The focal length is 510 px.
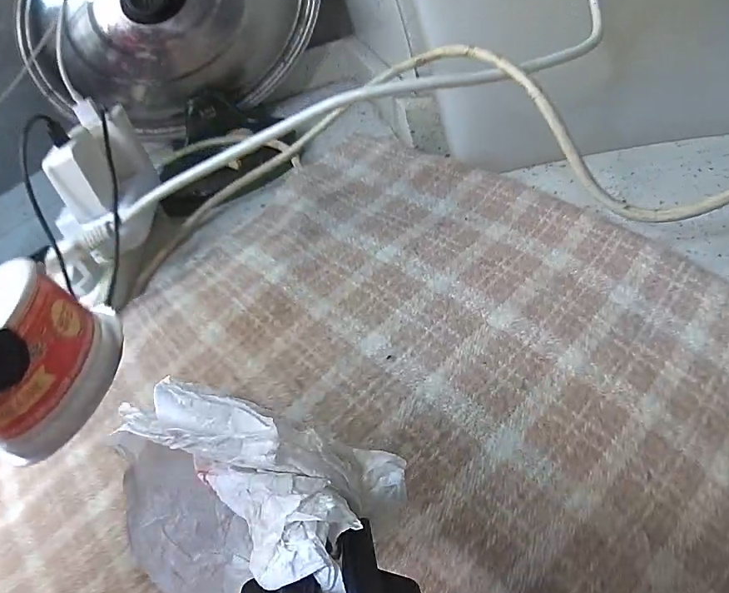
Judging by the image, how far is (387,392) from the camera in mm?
210

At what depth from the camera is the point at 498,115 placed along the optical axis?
11.75 inches

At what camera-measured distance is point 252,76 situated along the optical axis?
1.548 ft

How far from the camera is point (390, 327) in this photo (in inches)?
9.27

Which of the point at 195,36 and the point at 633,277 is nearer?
the point at 633,277

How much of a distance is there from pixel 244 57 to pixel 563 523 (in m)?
0.471

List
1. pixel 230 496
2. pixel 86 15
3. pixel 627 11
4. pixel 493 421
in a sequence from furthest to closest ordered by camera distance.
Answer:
pixel 86 15, pixel 627 11, pixel 493 421, pixel 230 496

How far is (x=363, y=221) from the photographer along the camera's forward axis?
0.300 m

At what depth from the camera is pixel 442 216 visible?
0.287 m

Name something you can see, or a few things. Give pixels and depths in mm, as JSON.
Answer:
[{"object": "checked cloth", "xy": [589, 381], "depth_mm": 190}, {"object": "crumpled white wrapper", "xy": [257, 481], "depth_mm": 111}]

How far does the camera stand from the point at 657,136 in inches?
12.50

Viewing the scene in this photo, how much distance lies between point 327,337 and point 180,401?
12.0 cm

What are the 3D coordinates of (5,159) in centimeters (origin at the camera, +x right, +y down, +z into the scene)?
(-41.4, -18.7, 48.6)

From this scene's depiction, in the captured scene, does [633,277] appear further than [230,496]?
Yes

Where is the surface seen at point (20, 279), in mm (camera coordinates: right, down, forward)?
(-115, -11, 145)

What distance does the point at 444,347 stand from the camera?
0.722 ft

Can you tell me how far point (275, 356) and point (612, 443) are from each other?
0.504ft

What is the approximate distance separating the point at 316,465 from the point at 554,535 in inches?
3.65
